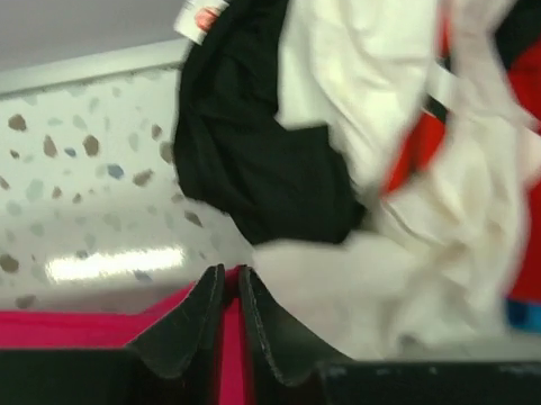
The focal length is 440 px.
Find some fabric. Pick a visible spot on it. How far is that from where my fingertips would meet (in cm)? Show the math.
Where the fingertips would meet: at (229, 277), depth ≈ 14.9 cm
Fabric: at (281, 182), depth ≈ 24.8 cm
Ahead = object depth - fingertip depth = 24.8 - 14.9 = 9.9 cm
Right of the fingertips ≈ 2.8 cm
Down from the fingertips ≈ -4.1 cm
Straight-line distance = sqrt(ahead^2 + right^2 + down^2) = sqrt(9.9^2 + 2.8^2 + (-4.1)^2) = 11.1 cm
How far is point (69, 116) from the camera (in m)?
0.405
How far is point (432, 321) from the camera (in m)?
0.305
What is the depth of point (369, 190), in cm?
24.7
